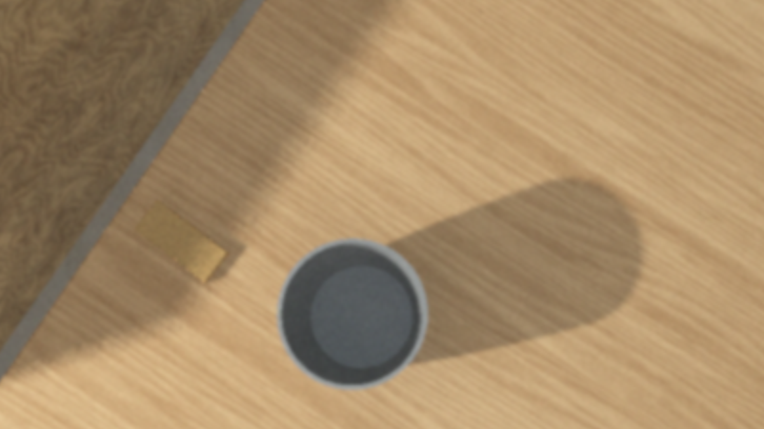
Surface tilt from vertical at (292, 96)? About 90°
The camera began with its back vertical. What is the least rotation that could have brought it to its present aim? About 83°
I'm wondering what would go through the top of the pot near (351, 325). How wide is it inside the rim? About 11 cm
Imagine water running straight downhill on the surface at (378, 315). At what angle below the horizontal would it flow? About 0°
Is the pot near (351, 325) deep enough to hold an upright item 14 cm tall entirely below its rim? Nope
